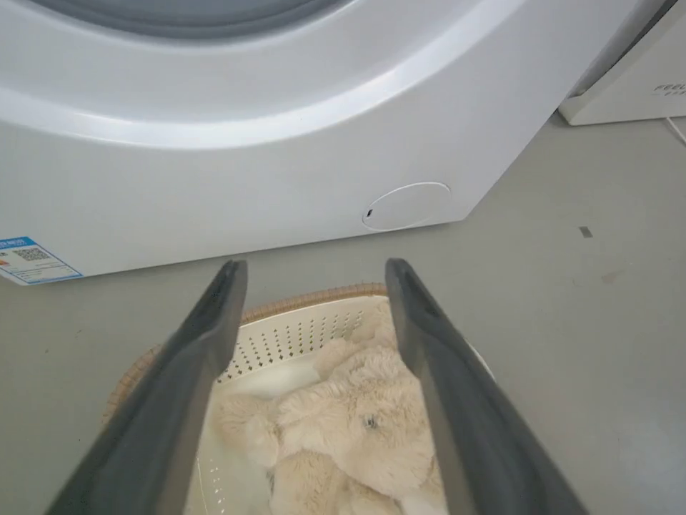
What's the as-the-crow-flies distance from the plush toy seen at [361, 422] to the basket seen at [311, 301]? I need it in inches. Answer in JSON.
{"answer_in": 4.2}

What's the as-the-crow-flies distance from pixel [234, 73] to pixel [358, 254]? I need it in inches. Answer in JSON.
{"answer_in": 12.4}

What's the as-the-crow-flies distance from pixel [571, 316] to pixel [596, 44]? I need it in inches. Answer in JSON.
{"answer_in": 14.5}

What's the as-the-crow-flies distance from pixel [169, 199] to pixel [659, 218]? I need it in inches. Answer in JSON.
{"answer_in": 30.1}

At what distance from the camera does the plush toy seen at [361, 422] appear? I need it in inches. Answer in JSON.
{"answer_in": 10.4}

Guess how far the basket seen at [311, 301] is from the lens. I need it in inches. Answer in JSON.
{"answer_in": 12.5}

